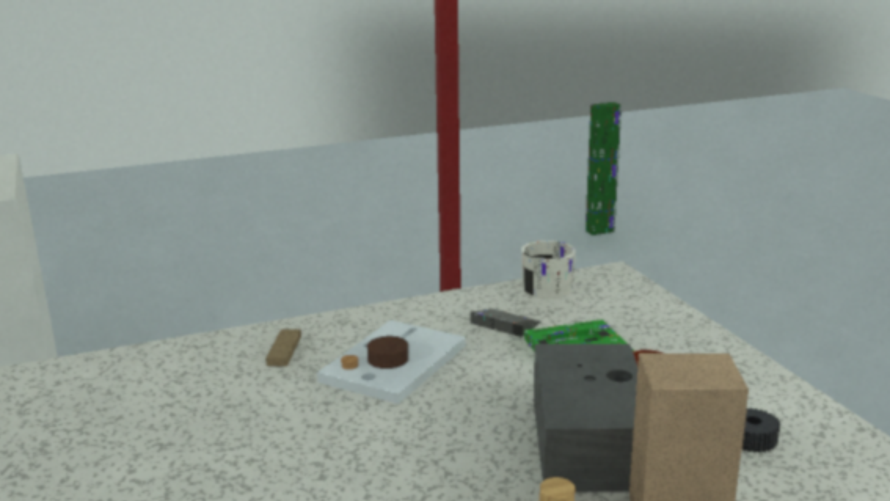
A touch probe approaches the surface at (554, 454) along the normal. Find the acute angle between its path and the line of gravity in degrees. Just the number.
90

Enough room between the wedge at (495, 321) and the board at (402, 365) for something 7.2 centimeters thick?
No.

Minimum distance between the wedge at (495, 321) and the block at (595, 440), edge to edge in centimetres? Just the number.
13.6

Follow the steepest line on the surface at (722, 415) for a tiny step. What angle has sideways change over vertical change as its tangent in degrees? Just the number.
0

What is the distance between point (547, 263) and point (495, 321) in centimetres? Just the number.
10.8

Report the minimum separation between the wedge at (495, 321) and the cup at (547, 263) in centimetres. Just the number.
5.3

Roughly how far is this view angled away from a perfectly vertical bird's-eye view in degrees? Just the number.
69

